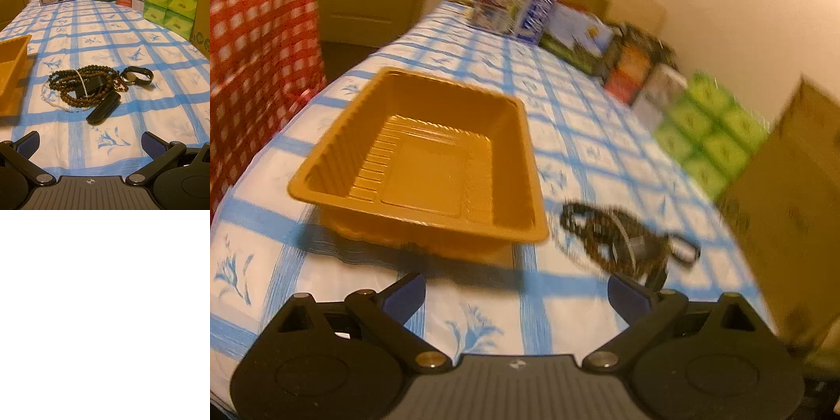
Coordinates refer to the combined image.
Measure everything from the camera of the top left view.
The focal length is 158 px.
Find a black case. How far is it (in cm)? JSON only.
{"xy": [104, 107], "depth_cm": 27.9}
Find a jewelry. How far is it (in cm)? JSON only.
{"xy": [84, 86], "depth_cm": 31.1}
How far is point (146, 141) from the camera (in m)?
0.118
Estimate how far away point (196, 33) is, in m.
0.413
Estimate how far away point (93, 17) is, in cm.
67.1
